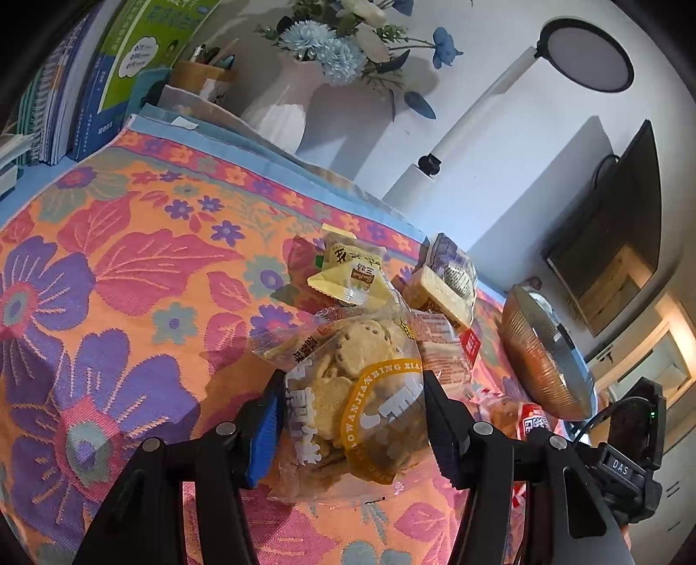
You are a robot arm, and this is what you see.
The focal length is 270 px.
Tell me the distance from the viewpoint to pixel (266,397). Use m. ~0.094 m
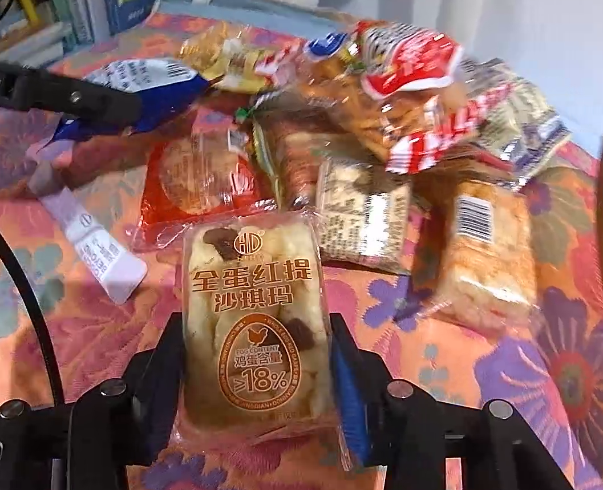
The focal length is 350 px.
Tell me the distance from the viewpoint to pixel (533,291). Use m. ~0.134 m
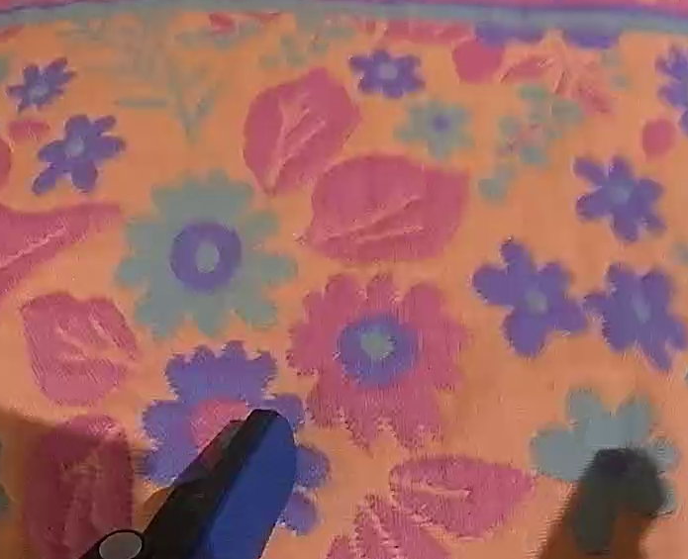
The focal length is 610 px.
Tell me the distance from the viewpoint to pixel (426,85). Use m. ~0.191 m
